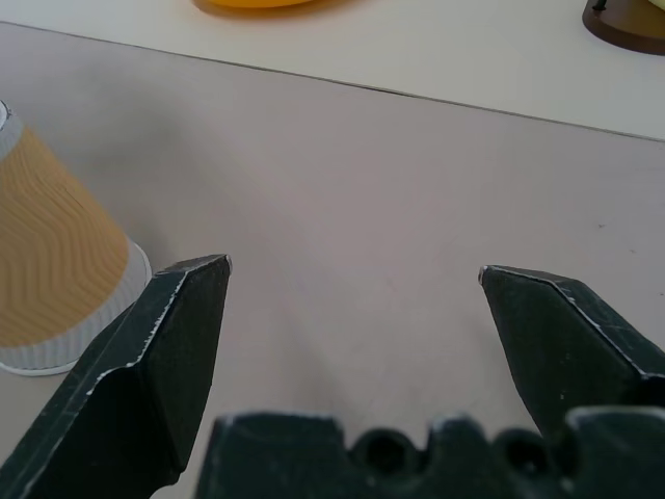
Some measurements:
1. Which is nearer to us in this shot, pixel <371, 321> or pixel <568, 312>?
pixel <568, 312>
2. Which is nearer to us in this shot, pixel <165, 432> or pixel <413, 366>?
pixel <165, 432>
3. What's the distance from my viewpoint to pixel <327, 381> (millimetres)? Number only.
151
